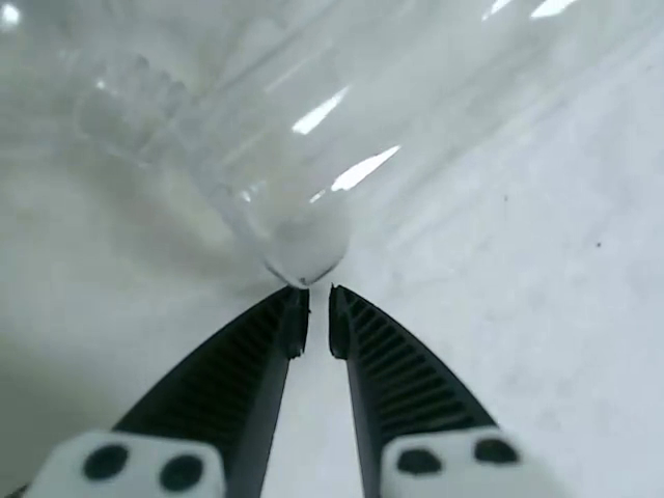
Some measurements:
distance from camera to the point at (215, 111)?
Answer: Its depth is about 4.6 inches.
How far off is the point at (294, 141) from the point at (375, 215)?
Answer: Best guess: 1.2 inches.
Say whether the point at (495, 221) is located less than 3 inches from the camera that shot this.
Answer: no
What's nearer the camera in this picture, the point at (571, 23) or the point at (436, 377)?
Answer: The point at (436, 377) is closer to the camera.
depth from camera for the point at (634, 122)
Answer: 5.2 inches.
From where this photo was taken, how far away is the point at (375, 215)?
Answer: It's 5.1 inches away.
